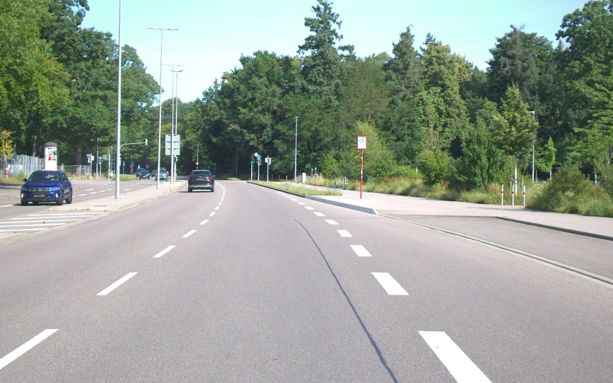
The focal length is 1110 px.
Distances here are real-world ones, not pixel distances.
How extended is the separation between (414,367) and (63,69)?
7012cm

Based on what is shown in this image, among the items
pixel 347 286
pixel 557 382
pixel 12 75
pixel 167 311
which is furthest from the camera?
pixel 12 75

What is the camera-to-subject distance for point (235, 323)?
10770 mm

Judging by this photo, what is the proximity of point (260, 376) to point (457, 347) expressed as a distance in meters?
2.16

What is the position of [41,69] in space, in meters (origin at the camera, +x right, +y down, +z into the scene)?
(-17.10, -7.84, 71.45)

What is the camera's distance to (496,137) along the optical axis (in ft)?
200

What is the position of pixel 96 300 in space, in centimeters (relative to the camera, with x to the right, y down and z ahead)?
(-239, 124, 1262)

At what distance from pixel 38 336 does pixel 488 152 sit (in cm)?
5221

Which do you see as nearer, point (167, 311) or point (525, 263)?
point (167, 311)

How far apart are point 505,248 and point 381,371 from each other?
1333 centimetres

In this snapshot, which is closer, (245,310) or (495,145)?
(245,310)

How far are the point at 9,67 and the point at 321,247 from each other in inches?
2133

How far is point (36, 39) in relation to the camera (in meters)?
59.8

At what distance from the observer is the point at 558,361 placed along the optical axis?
8.84 m

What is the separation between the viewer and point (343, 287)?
46.0 ft

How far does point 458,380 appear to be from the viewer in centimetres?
795

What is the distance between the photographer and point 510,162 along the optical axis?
61.1 metres

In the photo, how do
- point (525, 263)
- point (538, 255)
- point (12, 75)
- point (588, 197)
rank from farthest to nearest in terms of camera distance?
point (12, 75) > point (588, 197) > point (538, 255) > point (525, 263)

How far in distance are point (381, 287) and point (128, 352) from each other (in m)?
5.42

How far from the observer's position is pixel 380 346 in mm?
9406

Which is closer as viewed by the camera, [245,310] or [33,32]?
[245,310]

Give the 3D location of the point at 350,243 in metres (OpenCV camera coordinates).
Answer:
(0.86, 1.02, 21.79)

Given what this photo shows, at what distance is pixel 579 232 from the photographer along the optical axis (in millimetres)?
26413
